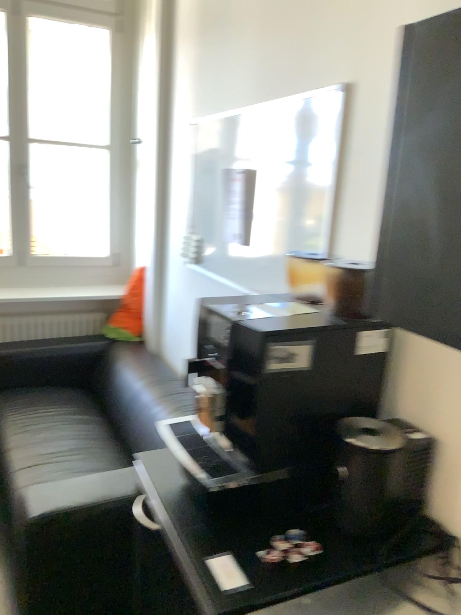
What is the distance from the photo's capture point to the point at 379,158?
50.0 inches

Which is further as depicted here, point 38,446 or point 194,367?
point 38,446

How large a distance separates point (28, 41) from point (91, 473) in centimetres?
263

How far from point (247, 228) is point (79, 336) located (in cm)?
187

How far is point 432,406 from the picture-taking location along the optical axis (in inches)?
45.3

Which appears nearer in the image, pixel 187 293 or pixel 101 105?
pixel 187 293

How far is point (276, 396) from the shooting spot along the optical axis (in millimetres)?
1105

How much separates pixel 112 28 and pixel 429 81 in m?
3.09

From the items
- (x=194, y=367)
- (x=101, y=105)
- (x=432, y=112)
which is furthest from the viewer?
(x=101, y=105)

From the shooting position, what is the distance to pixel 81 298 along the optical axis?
3.26 metres

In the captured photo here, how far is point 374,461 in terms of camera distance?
110 centimetres

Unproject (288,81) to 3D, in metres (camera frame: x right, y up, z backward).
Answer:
(0.19, 0.70, -1.64)

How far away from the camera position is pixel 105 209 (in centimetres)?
354

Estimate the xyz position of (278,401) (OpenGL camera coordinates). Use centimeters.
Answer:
(11, -22, -111)

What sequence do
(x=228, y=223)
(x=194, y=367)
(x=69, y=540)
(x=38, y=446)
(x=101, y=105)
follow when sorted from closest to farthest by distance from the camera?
(x=194, y=367), (x=69, y=540), (x=228, y=223), (x=38, y=446), (x=101, y=105)

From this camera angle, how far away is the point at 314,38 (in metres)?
1.51

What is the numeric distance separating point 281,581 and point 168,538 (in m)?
0.26

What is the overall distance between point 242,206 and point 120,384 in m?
1.21

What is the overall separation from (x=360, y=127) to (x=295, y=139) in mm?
281

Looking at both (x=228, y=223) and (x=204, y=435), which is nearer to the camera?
(x=204, y=435)

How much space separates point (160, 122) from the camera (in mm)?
2783

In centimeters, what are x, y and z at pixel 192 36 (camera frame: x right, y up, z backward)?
(-17, 122, -237)

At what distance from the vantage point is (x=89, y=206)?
11.4ft
